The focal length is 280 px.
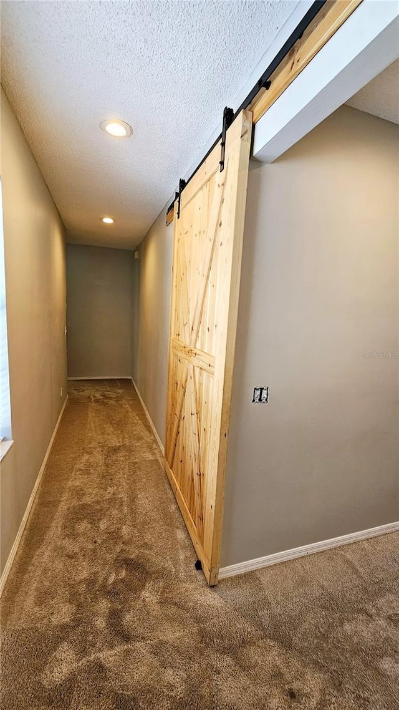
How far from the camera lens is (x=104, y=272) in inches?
235

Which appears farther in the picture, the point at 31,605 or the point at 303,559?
the point at 303,559

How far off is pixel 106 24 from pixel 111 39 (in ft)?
0.23

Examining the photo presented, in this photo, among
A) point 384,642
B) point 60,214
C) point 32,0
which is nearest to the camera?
point 32,0

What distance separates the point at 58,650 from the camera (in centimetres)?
128

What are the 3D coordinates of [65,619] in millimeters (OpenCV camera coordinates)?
(-667, 1311, 1410)

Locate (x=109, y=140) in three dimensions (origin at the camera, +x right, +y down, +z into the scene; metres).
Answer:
(-0.62, -1.48, 1.96)

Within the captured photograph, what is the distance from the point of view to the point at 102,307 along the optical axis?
6039mm

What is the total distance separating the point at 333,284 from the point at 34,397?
7.72ft

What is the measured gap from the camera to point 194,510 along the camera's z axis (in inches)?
76.8

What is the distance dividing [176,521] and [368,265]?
2.20m

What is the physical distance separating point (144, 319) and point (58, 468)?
8.48ft

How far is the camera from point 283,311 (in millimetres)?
1562

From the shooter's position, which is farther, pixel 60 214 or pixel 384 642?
pixel 60 214

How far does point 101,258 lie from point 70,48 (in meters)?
4.91

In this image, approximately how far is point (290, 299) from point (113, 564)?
191cm

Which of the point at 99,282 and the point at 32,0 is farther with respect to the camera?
the point at 99,282

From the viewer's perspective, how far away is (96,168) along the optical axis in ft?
7.86

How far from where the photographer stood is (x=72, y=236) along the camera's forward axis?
5105 millimetres

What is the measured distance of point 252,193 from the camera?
4.65 feet

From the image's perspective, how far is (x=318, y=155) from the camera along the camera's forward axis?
150 cm

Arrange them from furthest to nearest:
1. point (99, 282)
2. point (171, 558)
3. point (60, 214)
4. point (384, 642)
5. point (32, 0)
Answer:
point (99, 282) → point (60, 214) → point (171, 558) → point (384, 642) → point (32, 0)

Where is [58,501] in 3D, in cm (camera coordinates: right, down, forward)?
(-113, 118, 228)
